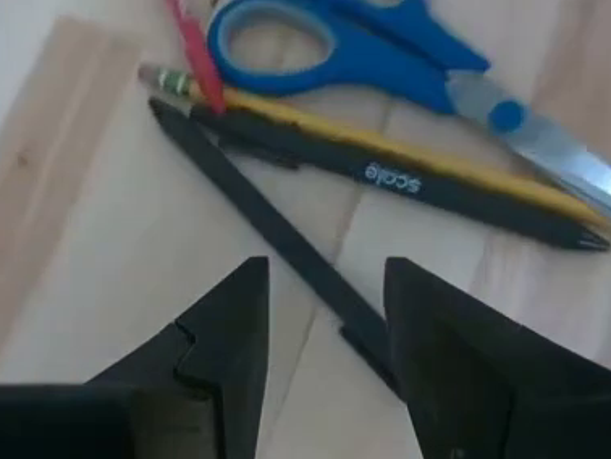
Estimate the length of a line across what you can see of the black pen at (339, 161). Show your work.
Real size ~ 14.5 cm
Opposite edges: (191, 114), (609, 247)
Size in pixels = sqrt((609 - 191)**2 + (247 - 114)**2) = 439 px
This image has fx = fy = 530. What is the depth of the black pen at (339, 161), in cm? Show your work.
Distance from the camera = focal length * real size / size in pixels = 530 * 14.5 / 439 = 17.5 cm
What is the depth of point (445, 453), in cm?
7.7
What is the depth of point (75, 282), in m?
0.18
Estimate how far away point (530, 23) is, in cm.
18.9
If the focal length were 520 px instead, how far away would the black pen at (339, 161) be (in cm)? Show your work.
Distance from the camera = focal length * real size / size in pixels = 520 * 14.5 / 439 = 17.2 cm
